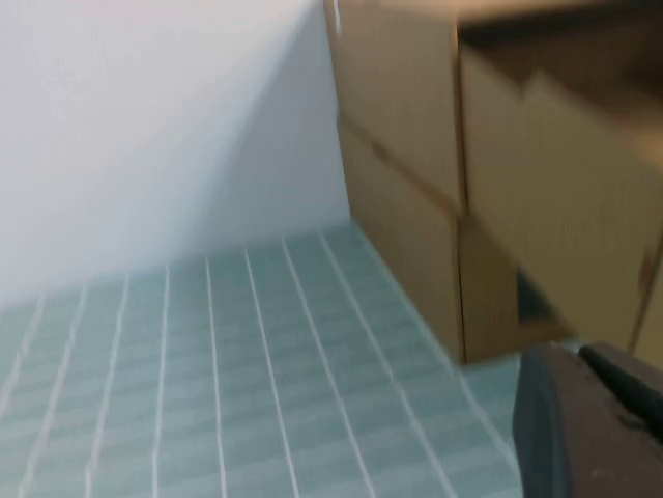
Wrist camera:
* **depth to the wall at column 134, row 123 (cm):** 68
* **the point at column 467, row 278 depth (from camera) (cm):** 47
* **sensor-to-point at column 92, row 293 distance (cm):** 75
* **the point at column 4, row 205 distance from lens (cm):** 68
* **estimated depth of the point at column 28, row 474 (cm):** 48
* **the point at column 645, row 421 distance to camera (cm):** 9
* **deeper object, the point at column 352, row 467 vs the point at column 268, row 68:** point at column 268, row 68
